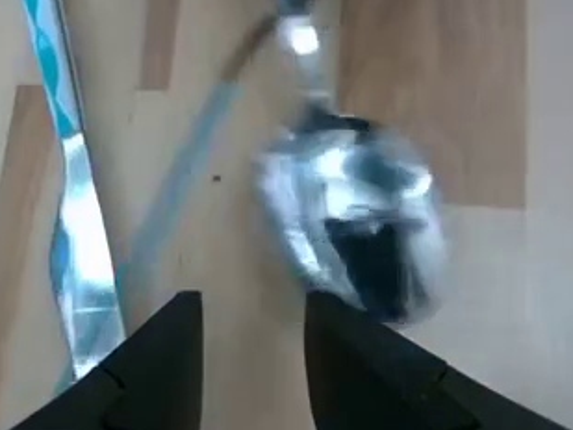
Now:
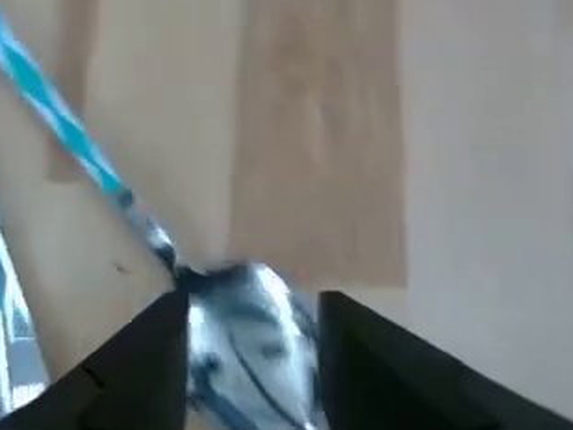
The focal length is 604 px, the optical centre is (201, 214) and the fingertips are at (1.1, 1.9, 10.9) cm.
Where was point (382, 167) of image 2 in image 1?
[502, 76]
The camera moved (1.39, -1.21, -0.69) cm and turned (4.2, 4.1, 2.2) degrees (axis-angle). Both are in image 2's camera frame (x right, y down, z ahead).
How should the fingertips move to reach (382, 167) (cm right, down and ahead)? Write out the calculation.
Same point in image 1: (502, 76)
Lens distortion: small
Without the rotation = (502, 76) rotated by (-4.2, -4.1, -2.2) degrees = (442, 115)
Disparity in x = 442 − 382 = 60 px
Pixels from centre = 442 − 201 = 241 px
Depth = (focal length × move right − pixels from centre × move ahead) ÷ disparity = (604 × 1.39 − 241 × (-0.69)) ÷ 60 = (839.56 − (-166.29)) ÷ 60 = 1005.85 ÷ 60 = 16.8 cm
Right of the camera = (x − centre x) × depth ÷ focal length = (382 − 201) × 16.8 ÷ 604 = 5.0 cm
Down from the camera = (y − centre y) × depth ÷ focal length = (167 − 214) × 16.8 ÷ 604 = -1.3 cm
From the fingertips = (right, down, depth) − fingertips = (5.0, -1.3, 16.8) − (1.1, 1.9, 10.9) = (3.9, -3.2, 5.9) cm
Would closing now pinch that exact spot? no
